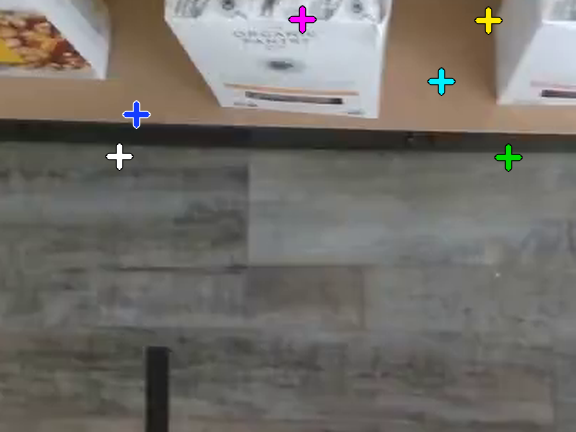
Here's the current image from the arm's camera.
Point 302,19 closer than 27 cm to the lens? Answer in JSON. {"estimate": false}
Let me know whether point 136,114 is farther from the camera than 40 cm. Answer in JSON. {"estimate": true}
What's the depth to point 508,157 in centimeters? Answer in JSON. {"estimate_cm": 70.5}
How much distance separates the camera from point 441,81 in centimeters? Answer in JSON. {"estimate_cm": 64.7}
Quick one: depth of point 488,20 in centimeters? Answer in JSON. {"estimate_cm": 65.1}
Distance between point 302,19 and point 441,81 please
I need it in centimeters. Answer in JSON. {"estimate_cm": 20.5}
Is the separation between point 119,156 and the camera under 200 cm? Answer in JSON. {"estimate": true}
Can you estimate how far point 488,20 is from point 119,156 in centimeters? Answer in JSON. {"estimate_cm": 32.4}
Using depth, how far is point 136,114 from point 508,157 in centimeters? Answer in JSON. {"estimate_cm": 30.2}
